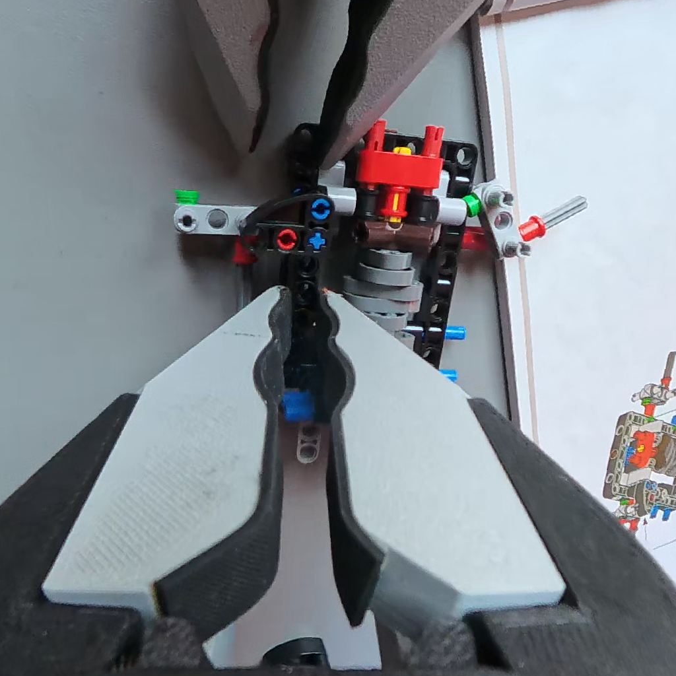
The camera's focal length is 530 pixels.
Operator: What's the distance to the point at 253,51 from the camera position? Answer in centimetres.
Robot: Approximately 11 cm.
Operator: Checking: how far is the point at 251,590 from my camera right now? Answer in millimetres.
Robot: Approximately 72 mm.
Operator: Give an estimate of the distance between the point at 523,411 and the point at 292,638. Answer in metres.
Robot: Approximately 0.13 m.
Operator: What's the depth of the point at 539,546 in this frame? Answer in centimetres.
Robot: Approximately 7 cm.
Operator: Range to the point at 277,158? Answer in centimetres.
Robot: Approximately 16 cm.
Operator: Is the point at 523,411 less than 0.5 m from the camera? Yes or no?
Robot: Yes.
